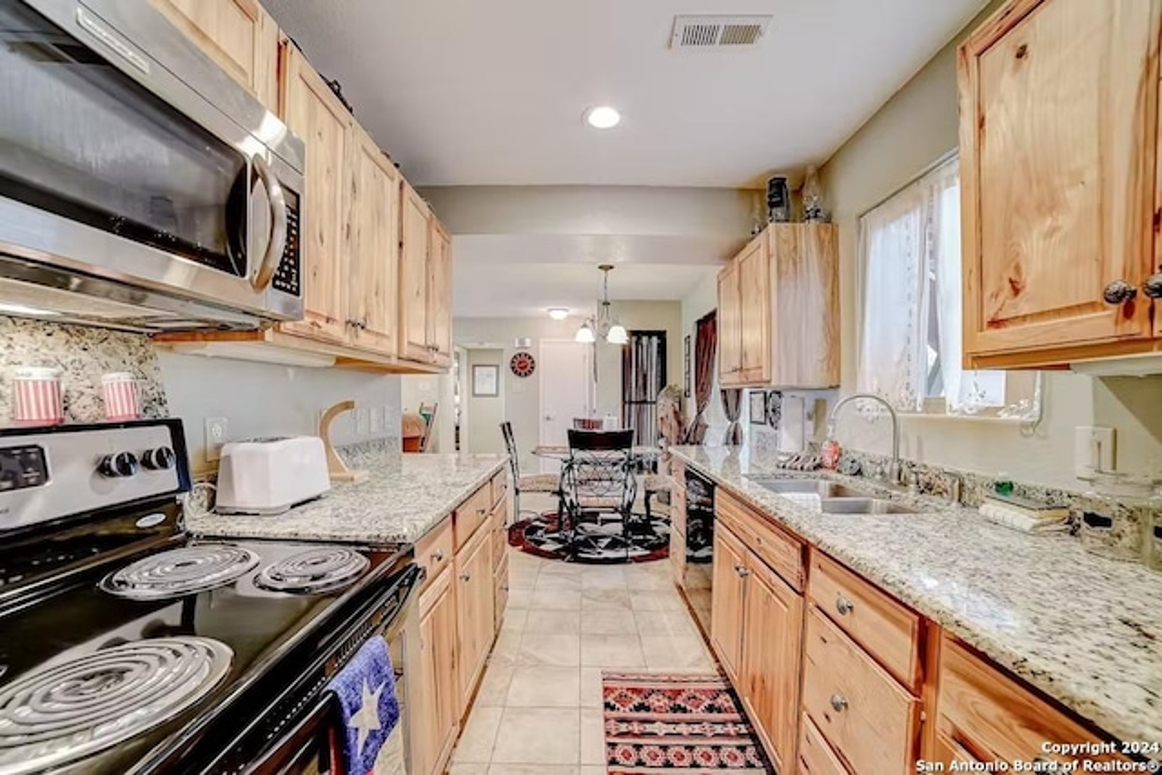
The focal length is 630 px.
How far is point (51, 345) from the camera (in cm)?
130.3
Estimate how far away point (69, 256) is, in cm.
95.9
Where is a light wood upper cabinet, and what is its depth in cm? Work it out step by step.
Location: (322, 196)
Endpoints: (293, 44), (329, 338)
Apparent size = √((329 - 293)² + (338 - 44)²) = 296 px
Physical size ≈ 80.5 cm
Distance from the camera = focal length · physical size / apparent size = 630 · 80.5 / 296 = 171.3 cm
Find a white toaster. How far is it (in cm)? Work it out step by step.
Location: (271, 474)
Endpoints: (218, 487), (325, 461)
Apparent size = √((325 - 218)² + (487 - 461)²) = 110 px
Physical size ≈ 27.8 cm
Distance from the camera = focal length · physical size / apparent size = 630 · 27.8 / 110 = 159.2 cm
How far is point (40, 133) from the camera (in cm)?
93.3
